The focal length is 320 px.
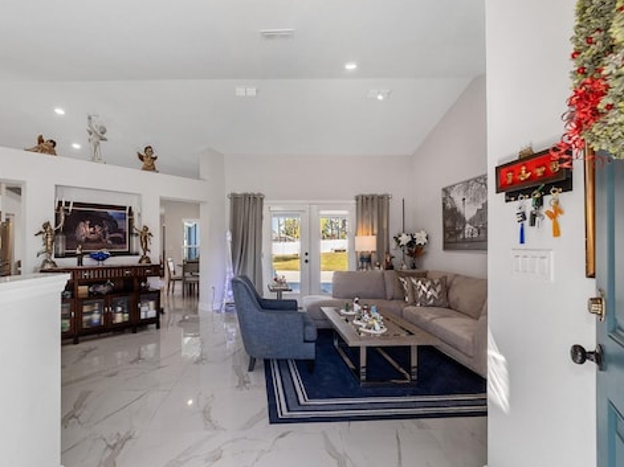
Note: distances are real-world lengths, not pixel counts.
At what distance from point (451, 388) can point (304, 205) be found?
13.4ft

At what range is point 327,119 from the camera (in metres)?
5.21

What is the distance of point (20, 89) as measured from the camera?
4.01 metres

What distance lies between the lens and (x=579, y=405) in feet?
4.26

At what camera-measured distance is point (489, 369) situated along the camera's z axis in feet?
5.79

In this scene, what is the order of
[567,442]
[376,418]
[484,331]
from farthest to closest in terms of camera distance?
1. [484,331]
2. [376,418]
3. [567,442]

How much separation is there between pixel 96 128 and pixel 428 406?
5533 mm

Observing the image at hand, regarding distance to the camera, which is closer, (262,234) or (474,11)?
(474,11)

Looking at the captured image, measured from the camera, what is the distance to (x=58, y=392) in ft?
4.97

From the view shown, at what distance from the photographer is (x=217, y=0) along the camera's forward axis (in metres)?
2.32

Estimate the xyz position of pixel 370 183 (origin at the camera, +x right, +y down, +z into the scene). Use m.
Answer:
(1.07, -0.96, 6.41)

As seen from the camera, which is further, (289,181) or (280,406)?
(289,181)

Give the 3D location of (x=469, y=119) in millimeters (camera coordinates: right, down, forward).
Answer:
(2130, -1567, 4763)

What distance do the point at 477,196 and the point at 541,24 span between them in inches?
132

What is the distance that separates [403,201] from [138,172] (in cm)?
479

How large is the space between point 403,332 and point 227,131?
4.16 metres

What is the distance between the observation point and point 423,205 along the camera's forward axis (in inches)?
238

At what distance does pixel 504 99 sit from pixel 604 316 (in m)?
1.12

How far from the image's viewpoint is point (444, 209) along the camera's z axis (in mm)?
5348

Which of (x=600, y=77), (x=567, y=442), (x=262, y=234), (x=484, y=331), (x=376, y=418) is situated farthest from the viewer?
(x=262, y=234)

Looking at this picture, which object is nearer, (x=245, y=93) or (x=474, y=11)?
(x=474, y=11)

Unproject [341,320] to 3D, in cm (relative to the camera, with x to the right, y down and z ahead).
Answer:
(29, 98, 356)

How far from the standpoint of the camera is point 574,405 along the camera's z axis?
51.9 inches
